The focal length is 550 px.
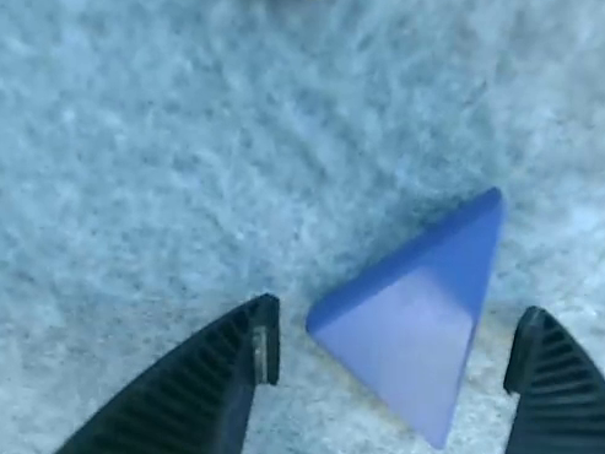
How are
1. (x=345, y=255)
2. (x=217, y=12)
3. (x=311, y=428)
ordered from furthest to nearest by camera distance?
(x=311, y=428), (x=345, y=255), (x=217, y=12)

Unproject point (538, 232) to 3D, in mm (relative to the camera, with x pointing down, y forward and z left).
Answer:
(1, 109, -46)

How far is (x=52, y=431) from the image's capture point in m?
0.145

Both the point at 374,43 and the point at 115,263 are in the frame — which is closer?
the point at 374,43

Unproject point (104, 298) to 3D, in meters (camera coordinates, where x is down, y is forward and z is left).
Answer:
(0.016, 0.123, 0.043)

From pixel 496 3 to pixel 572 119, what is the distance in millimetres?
25

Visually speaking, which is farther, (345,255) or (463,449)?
(463,449)

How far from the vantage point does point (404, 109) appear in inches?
3.87

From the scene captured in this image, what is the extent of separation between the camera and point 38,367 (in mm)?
134

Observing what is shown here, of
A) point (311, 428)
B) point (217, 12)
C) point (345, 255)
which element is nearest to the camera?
point (217, 12)

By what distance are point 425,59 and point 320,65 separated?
1.8 centimetres

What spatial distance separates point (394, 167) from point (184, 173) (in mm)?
40

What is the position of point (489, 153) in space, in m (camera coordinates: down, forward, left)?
(-0.013, 0.101, -0.034)

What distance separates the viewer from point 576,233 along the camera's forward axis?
109 millimetres

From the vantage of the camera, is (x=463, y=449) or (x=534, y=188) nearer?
(x=534, y=188)

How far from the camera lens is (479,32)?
0.299ft

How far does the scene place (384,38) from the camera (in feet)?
0.303

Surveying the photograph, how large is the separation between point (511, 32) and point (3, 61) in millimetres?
88

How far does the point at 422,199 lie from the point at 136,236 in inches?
2.29

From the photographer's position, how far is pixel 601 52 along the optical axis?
91 mm

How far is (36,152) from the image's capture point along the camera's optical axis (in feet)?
0.349

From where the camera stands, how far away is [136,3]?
9.2cm

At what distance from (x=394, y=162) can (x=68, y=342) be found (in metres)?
0.085
